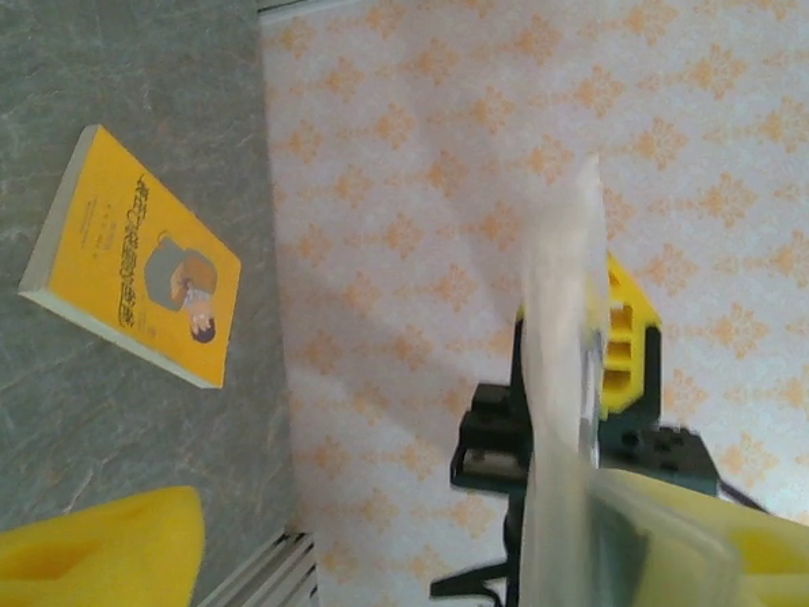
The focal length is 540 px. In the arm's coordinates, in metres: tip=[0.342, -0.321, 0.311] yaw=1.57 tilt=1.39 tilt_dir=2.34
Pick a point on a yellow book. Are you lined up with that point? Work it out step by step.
Yellow book: at (133, 273)
Spot straight below the gripper: left of the image
Offset right in the image ≈ 0.226 m
Offset up in the image ≈ 0.154 m
Image right, in the arm's axes = (cos(yaw), sin(yaw)) = (cos(1.57), sin(1.57)) = (0.001, 1.000)
Image up, in the arm's axes = (-sin(yaw), cos(yaw)) = (-1.000, 0.001)
Move = offset right * image right + offset up * image up = 0.226 * (0.001, 1.000) + 0.154 * (-1.000, 0.001) = (-0.154, 0.226) m
New position = tip + move = (0.342, -0.321) + (-0.154, 0.226) = (0.188, -0.095) m
Length of the move = sqrt((-0.154)^2 + 0.226^2) = 0.273 m
Lined up (within 0.02 m)? 0.273 >= 0.02, so no
